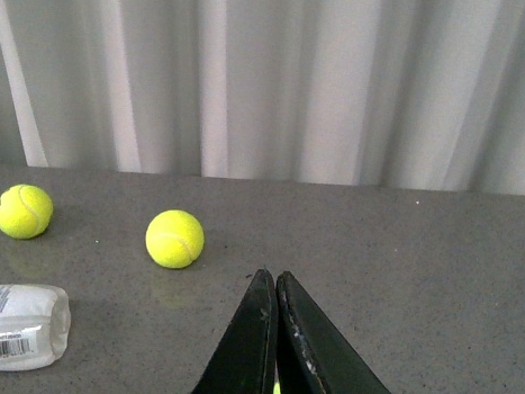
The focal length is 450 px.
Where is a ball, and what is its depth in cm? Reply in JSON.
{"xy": [175, 235], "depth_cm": 50.5}
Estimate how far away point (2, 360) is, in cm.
38.8
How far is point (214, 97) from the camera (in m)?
0.66
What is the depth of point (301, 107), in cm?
67.6
